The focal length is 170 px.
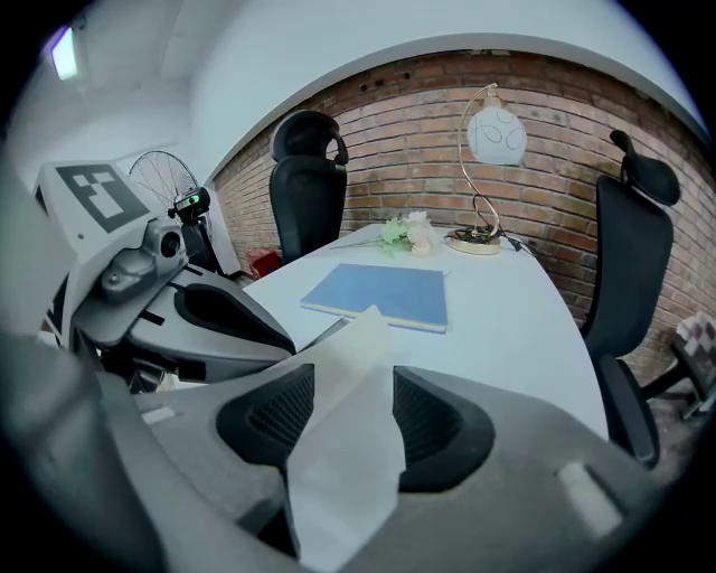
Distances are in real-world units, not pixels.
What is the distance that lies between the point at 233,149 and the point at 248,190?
0.380m

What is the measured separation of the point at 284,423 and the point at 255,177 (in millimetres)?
1583

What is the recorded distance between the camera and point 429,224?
37.3 cm

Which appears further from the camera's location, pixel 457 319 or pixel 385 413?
pixel 457 319

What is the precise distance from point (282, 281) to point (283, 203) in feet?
0.583

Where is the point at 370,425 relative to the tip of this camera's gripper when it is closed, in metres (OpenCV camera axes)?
(0.019, 0.059, 0.004)

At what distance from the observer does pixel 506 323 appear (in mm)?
173

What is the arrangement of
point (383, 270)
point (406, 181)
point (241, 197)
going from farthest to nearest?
point (241, 197) → point (406, 181) → point (383, 270)

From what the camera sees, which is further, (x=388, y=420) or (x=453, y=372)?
(x=453, y=372)

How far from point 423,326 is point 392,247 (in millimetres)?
265

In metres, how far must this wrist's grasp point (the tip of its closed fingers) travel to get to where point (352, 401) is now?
0.055

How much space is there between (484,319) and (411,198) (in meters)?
0.600

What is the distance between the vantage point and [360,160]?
0.661 m

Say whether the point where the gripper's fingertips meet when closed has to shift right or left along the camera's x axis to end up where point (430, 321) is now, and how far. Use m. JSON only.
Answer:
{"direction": "right", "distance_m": 0.094}

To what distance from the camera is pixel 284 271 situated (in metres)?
0.392

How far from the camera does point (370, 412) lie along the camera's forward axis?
120 millimetres

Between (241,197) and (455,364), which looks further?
(241,197)

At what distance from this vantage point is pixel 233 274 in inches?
85.35

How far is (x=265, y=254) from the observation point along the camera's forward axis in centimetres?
127.8

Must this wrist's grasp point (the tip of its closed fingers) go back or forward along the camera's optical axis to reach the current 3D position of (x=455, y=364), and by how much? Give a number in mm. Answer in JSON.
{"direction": "forward", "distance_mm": 39}

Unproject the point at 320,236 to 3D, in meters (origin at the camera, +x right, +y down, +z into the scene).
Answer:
(-0.125, -0.164, 0.575)

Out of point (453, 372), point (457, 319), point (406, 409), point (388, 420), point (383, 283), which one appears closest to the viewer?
point (406, 409)

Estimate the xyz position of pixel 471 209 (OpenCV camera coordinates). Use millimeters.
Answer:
(428, -273, 528)

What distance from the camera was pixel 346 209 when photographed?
831 millimetres

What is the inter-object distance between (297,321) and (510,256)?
49.0 cm

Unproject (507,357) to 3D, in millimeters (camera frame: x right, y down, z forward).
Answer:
(161, 79, 136)

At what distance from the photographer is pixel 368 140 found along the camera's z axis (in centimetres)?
59.5
